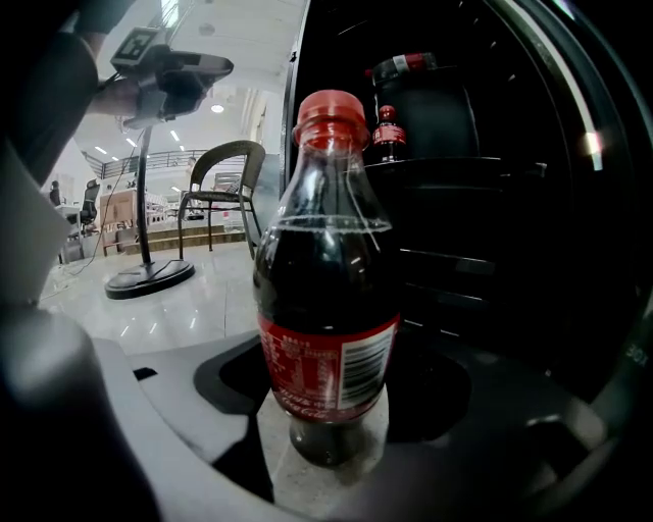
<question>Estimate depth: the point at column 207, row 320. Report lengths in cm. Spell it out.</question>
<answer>twenty-six centimetres</answer>
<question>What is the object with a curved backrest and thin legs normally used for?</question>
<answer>It is normally used for sitting on.</answer>
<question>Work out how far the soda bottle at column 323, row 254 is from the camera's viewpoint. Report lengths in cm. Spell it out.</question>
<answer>five centimetres</answer>
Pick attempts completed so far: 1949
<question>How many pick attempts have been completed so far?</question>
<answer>So far, 1949 pick attempts have been completed.</answer>
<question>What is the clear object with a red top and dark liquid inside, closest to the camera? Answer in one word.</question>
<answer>Bottle</answer>
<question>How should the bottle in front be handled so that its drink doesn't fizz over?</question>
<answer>Gently, without shaking it.</answer>
